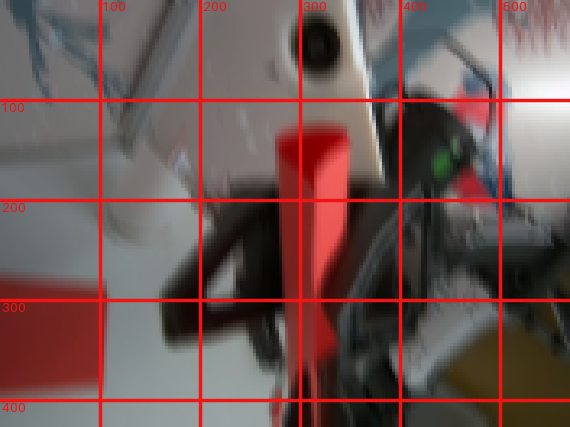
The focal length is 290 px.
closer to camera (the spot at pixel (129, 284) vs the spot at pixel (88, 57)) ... spot at pixel (129, 284)
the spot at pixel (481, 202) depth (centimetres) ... 67
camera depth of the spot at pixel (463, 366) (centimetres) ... 83
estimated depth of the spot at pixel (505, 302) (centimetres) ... 37
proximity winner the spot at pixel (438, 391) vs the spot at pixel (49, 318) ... spot at pixel (49, 318)
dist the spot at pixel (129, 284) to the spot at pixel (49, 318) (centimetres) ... 11
